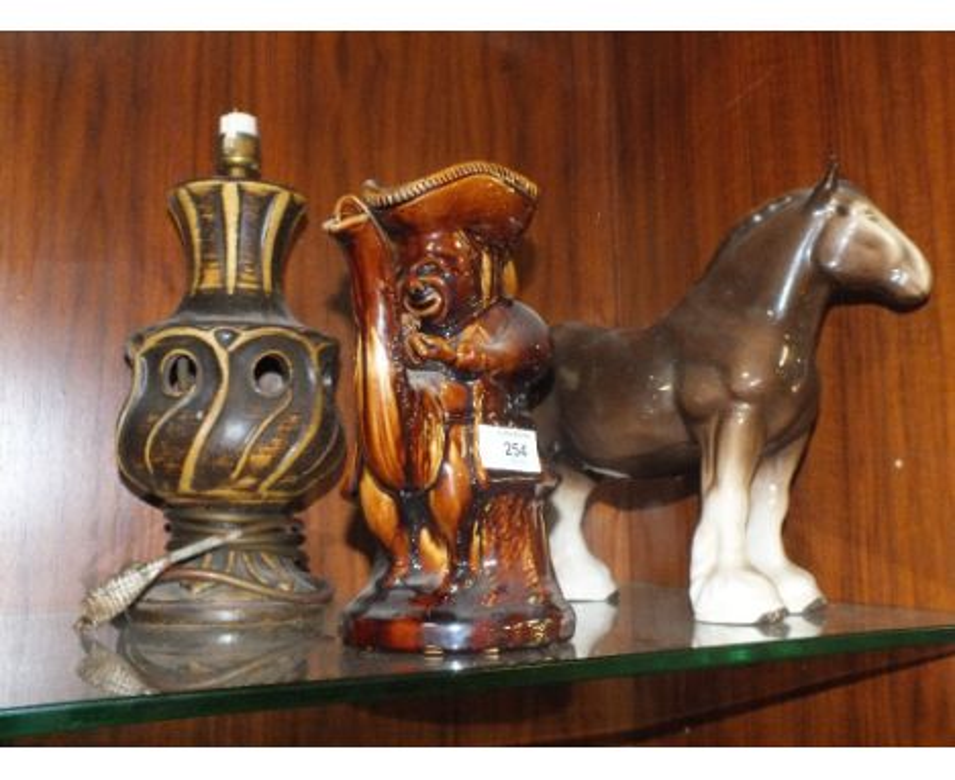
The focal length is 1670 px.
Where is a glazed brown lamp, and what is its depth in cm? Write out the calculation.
Position in the image: (231, 407)
Opposite edges: (231, 623), (235, 113)
Apparent span = sqrt((235 - 231)**2 + (623 - 113)**2) = 510 px
Real span ~ 27.7 cm
Distance = focal length * real span / apparent span = 1670 * 27.7 / 510 = 90.7 cm
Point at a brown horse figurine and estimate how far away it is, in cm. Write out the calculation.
Position in the image: (723, 397)
Opposite edges: (600, 597), (849, 184)
Apparent span = sqrt((849 - 600)**2 + (597 - 184)**2) = 482 px
Real span ~ 26.3 cm
Distance = focal length * real span / apparent span = 1670 * 26.3 / 482 = 91.1 cm
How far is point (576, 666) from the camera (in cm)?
76.9
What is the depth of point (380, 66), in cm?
112.1
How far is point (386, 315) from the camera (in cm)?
80.4
